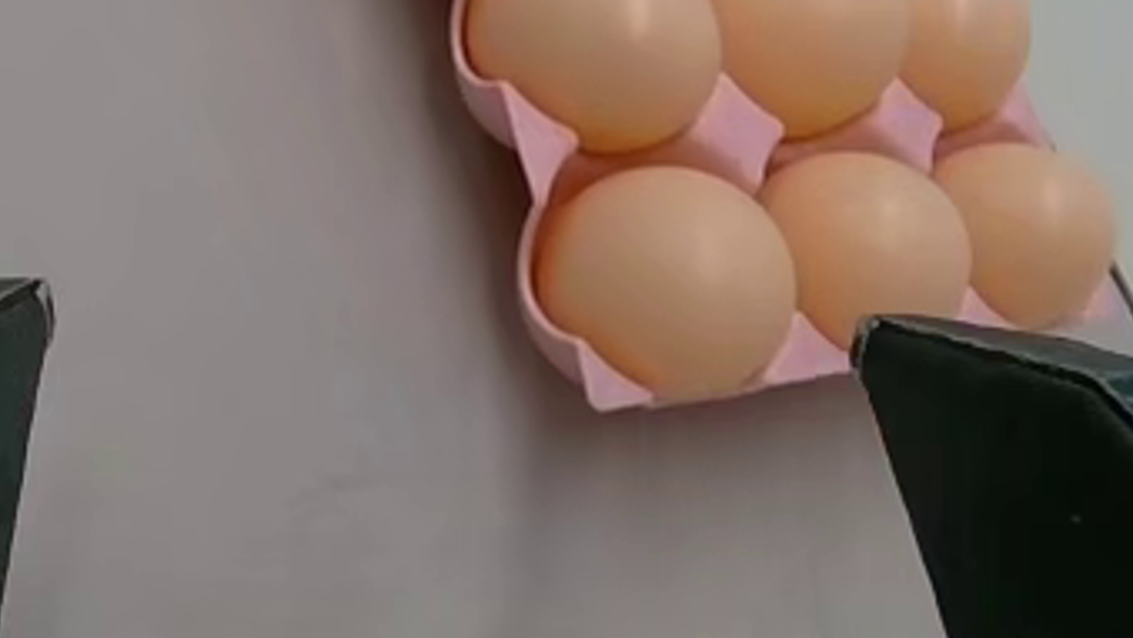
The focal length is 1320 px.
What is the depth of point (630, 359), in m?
0.207
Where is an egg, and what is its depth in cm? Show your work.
Location: (666, 272)
Edges: (571, 200), (773, 349)
Apparent size = √((773 - 571)² + (349 - 200)²) = 251 px
Real size ≈ 4.0 cm
Distance from the camera = focal length × real size / apparent size = 1320 × 4.0 / 251 = 21.0 cm
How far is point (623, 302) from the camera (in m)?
0.207
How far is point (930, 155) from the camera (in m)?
0.264
